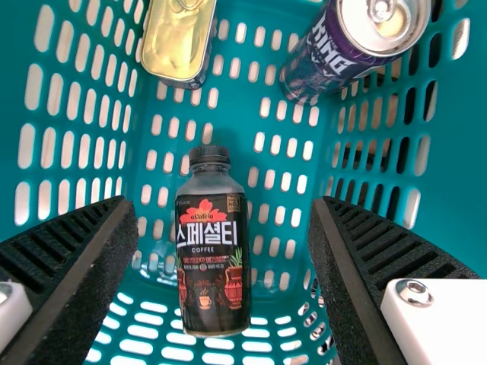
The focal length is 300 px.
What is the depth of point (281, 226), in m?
0.324
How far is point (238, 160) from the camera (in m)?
0.316
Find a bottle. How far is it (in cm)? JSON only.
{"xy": [211, 220], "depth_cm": 24.7}
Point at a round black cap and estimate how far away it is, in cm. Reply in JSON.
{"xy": [202, 153], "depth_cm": 27.2}
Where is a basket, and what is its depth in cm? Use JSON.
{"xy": [95, 131], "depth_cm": 23.1}
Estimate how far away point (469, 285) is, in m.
0.066
